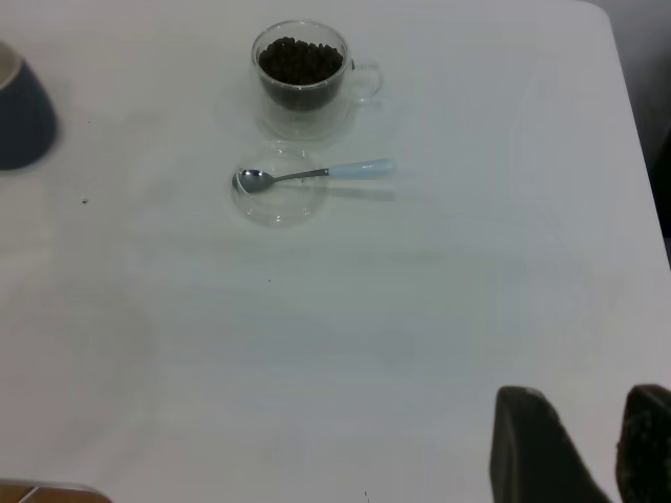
From the lens, pixel (156, 225) is about 559mm away.
The estimated distance from pixel (62, 26) to pixel (41, 367) is 386mm.
The Euclidean distance from pixel (414, 190) to pixel (399, 152) measures 46mm.
Comparing pixel (62, 26) and pixel (41, 367), the more distant object is pixel (62, 26).
Given pixel (87, 392) and pixel (414, 190), the farther one from the lens is pixel (414, 190).
